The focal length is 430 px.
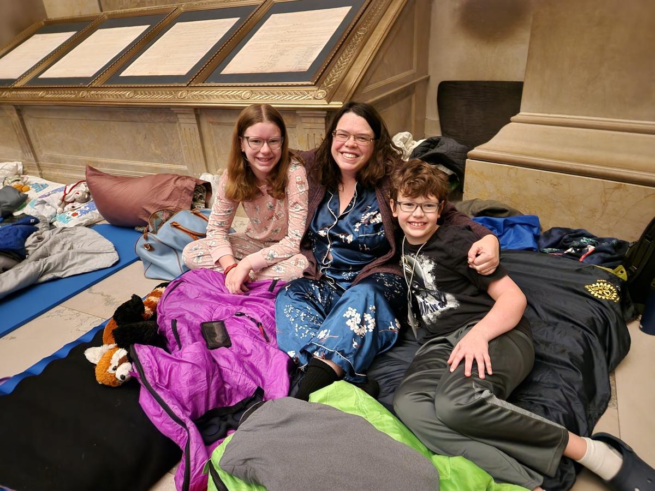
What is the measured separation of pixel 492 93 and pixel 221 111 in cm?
263

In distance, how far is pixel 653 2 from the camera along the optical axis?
2.06 m

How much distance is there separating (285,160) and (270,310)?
0.72m

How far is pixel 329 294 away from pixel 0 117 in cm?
482

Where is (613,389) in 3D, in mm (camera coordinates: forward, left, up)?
(1667, -1119, -565)

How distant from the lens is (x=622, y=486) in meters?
1.26

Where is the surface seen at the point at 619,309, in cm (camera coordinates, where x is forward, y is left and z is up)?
(184, -127, -28)

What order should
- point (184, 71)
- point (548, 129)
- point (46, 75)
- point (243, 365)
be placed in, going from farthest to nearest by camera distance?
point (46, 75), point (184, 71), point (548, 129), point (243, 365)

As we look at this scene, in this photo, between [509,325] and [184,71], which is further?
[184,71]

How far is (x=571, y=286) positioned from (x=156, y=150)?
3.55m

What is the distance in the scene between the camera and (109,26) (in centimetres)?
477

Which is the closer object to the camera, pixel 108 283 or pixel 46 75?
pixel 108 283

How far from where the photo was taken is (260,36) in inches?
147

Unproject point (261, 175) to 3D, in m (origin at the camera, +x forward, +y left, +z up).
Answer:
(2.13, 0.33, 0.35)

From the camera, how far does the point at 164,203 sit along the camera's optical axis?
3.24m

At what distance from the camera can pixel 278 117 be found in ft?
6.59

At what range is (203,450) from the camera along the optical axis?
144cm

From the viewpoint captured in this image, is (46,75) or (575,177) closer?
(575,177)

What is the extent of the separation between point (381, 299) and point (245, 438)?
723 mm

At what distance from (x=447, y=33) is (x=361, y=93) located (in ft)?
5.74

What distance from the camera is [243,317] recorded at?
1.92m

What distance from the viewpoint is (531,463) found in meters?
1.27

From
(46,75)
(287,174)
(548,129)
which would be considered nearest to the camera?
(287,174)
